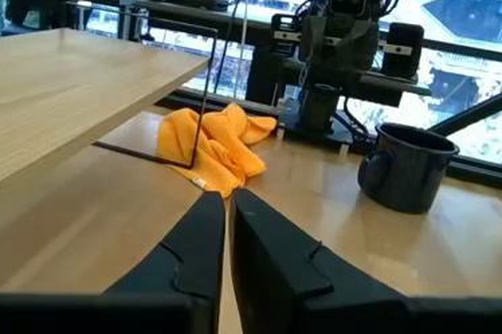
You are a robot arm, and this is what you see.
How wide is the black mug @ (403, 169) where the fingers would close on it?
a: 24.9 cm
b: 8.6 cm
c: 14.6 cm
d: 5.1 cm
b
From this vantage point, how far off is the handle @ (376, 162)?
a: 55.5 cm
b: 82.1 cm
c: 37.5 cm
a
